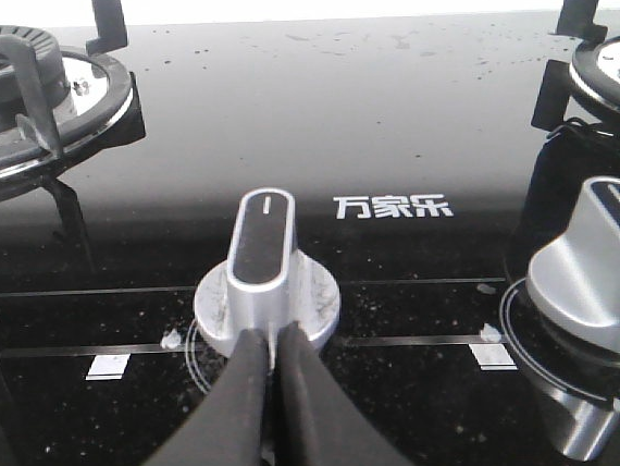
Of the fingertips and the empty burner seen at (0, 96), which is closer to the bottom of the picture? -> The fingertips are closer to the bottom edge than the empty burner seen at (0, 96).
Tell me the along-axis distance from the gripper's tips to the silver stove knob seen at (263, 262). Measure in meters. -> Around 0.027 m forward.
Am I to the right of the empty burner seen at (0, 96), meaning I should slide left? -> Yes
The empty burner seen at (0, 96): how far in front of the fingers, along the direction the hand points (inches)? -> 7.5 in.
